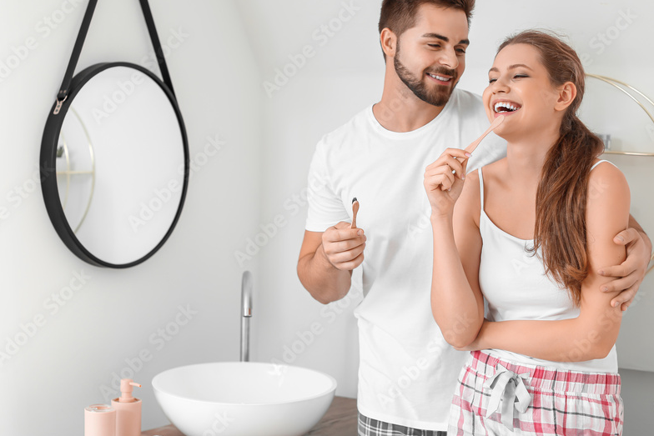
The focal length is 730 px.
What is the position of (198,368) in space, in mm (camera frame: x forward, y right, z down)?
(1877, -327, 384)

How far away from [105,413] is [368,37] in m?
1.21

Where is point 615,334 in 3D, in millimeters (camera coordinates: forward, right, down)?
(1210, 485, 197)

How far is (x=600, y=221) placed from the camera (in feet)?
3.95

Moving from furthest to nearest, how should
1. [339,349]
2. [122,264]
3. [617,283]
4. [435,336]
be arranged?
[339,349], [122,264], [435,336], [617,283]

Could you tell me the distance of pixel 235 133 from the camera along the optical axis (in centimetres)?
225

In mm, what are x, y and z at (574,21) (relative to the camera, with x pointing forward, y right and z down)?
(1765, 606, -482)

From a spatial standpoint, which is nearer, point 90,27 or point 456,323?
point 456,323

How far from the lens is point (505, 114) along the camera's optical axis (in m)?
1.27

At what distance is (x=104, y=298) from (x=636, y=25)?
144cm

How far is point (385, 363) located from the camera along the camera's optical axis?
1.58 m

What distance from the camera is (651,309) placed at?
176cm

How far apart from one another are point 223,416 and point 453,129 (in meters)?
0.79

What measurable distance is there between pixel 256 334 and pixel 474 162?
110 cm

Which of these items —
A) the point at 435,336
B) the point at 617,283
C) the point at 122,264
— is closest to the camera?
the point at 617,283

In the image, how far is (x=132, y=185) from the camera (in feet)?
6.07

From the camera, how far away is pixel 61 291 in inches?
67.0

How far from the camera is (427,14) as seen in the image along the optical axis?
154 centimetres

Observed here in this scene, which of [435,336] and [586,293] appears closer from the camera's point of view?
[586,293]

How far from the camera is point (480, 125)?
1.59m

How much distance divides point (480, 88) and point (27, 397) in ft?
4.42

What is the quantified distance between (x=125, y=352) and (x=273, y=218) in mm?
664

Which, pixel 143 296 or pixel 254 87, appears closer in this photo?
pixel 143 296
